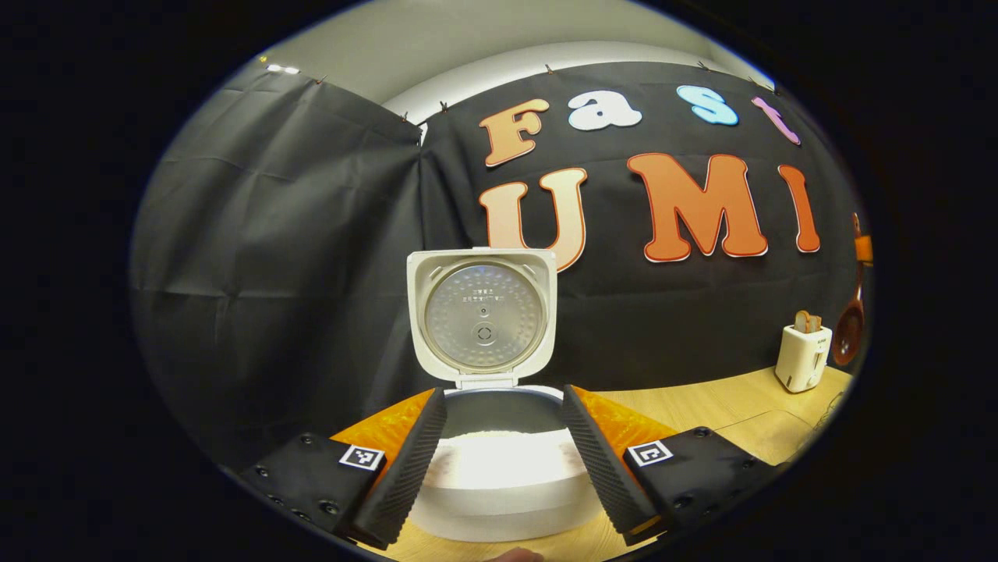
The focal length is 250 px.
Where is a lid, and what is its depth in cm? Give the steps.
Position in the image: (483, 289)
Edge pixels: (410, 320), (555, 315)
Apparent size = √((555 - 410)² + (320 - 315)²) = 145 px
True size ≈ 23.8 cm
Depth = focal length · true size / apparent size = 250 · 23.8 / 145 = 41.0 cm
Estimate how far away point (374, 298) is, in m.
0.707
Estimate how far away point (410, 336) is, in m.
0.752
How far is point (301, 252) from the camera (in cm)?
50.9
